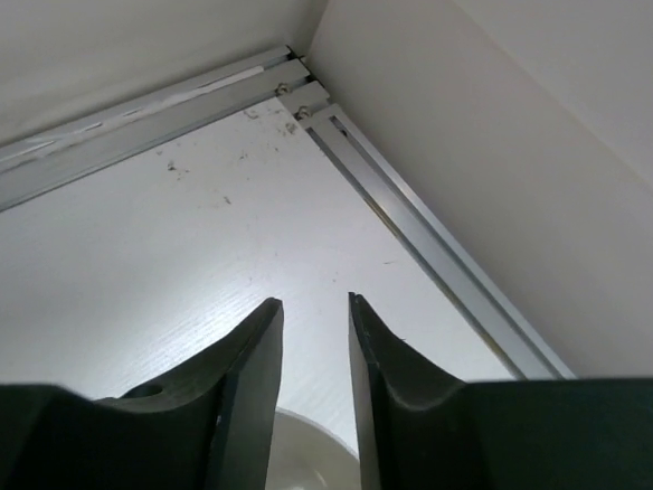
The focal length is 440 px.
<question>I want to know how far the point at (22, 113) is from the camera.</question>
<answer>The depth is 285 millimeters.</answer>
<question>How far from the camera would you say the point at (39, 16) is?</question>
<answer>That's 236 millimeters.</answer>
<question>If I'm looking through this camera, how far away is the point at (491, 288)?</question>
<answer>I'd say 378 millimeters.</answer>
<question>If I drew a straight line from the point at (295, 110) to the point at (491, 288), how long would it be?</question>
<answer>Estimated: 231 millimeters.</answer>
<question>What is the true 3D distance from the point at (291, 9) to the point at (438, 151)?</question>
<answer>Around 174 millimeters, point to point.</answer>
